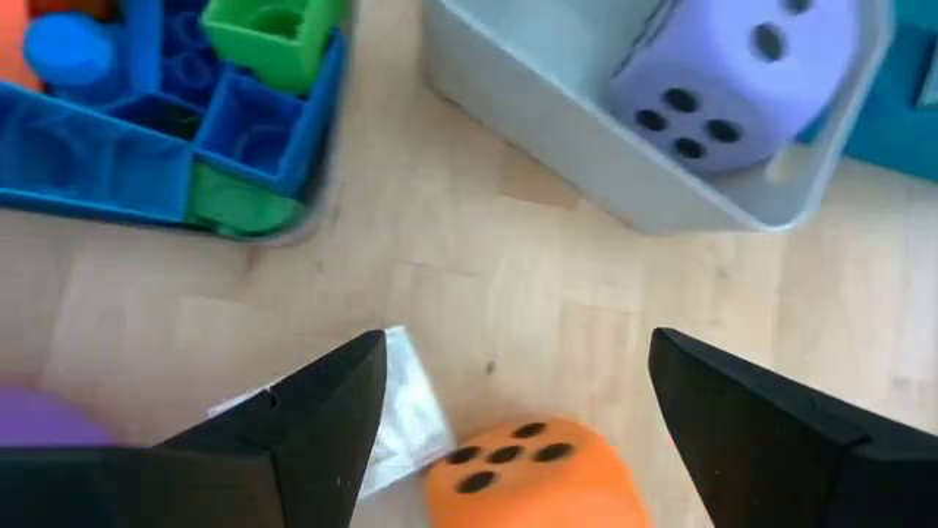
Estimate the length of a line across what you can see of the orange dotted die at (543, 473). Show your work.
Physical size: about 8.6 cm
Opposite edges: (427, 473), (632, 473)
Size in pixels = 632 - 427 = 205 px
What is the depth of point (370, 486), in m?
0.21
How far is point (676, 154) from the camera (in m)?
0.26
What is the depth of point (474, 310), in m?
0.25
